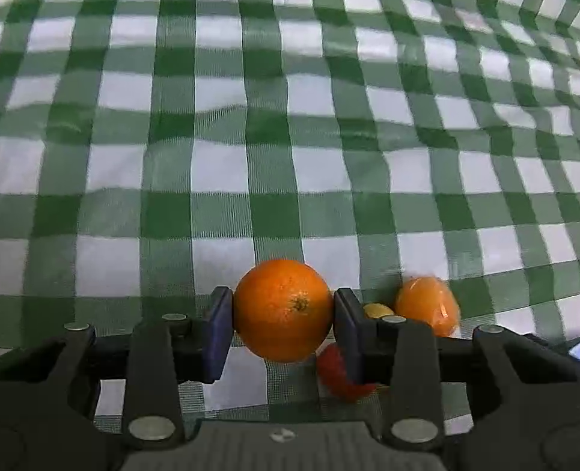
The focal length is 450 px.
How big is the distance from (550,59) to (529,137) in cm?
12.9

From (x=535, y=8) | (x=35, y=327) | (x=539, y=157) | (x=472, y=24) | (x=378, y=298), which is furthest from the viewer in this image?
(x=535, y=8)

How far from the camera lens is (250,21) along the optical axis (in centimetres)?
30.5

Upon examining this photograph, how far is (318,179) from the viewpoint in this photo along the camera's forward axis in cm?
26.7

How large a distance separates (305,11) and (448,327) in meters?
0.258

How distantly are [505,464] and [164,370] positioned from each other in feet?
0.200

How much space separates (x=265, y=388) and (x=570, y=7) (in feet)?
1.685

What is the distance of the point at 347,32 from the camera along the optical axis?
0.323 m

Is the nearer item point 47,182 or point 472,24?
point 47,182

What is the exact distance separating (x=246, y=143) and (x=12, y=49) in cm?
18.4

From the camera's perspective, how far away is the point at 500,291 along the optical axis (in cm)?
27.1

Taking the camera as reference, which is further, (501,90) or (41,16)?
(501,90)

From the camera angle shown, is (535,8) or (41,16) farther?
(535,8)

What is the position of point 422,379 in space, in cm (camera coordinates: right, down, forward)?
(2.4, 2.7, 7.8)

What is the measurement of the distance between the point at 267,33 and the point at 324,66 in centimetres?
5.0

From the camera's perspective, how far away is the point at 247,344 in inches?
5.87

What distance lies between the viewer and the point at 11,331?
0.607 ft

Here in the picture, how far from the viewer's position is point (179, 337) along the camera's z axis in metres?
0.104

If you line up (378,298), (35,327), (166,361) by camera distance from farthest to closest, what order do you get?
(378,298), (35,327), (166,361)

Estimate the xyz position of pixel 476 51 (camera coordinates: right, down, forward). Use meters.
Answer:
(0.170, -0.162, 0.352)

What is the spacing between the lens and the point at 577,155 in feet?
1.128

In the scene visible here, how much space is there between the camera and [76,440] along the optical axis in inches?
2.19

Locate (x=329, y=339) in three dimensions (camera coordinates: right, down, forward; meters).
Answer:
(0.020, 0.054, 0.227)
